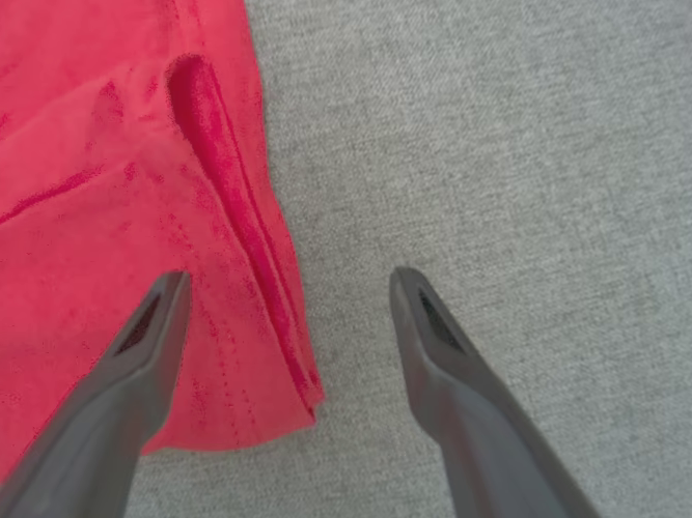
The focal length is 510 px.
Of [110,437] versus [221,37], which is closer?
[110,437]

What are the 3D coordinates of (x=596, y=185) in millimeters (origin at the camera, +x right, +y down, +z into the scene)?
(59, -17, 126)

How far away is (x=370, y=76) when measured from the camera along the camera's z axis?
5.10 inches

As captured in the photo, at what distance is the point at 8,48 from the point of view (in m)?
0.136

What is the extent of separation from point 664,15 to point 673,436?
0.337ft

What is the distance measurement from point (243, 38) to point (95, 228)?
0.204 feet

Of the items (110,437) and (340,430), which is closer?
(110,437)

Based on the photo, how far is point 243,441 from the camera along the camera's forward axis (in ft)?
0.395

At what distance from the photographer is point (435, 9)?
0.433 ft

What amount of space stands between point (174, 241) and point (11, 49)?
75 millimetres

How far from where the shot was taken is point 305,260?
12.4 cm

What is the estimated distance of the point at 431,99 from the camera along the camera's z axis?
129mm

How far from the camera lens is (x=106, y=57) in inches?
5.26

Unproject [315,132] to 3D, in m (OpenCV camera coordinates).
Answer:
(-0.008, -0.032, 0.128)

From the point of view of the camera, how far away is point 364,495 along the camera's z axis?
0.118m

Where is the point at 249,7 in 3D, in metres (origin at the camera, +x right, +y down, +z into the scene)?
(-0.025, -0.066, 0.132)

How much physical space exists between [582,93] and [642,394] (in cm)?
7.3

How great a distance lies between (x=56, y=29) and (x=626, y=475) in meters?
0.185

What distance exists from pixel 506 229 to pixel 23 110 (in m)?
0.131

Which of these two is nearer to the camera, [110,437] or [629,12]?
[110,437]

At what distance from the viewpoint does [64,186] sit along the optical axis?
4.91 inches
